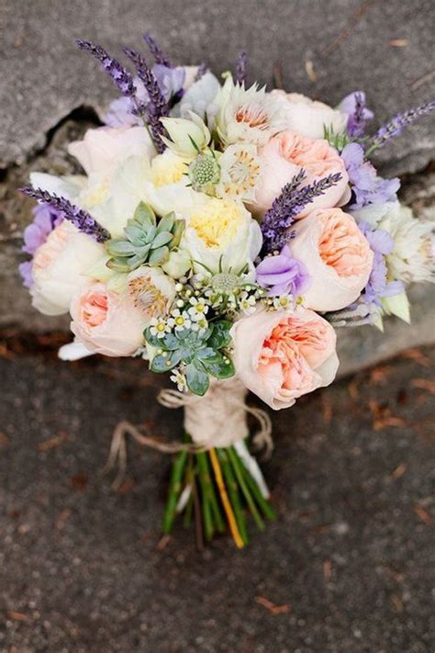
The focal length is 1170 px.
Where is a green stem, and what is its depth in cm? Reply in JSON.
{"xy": [233, 494], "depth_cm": 104.1}
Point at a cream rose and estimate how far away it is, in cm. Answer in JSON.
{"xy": [284, 354], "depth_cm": 77.0}
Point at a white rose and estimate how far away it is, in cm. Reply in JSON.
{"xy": [61, 267], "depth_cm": 80.8}
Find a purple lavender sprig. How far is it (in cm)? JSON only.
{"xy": [153, 95], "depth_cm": 77.5}
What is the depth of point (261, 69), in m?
0.959
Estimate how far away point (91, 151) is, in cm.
82.7
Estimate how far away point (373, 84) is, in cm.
95.6
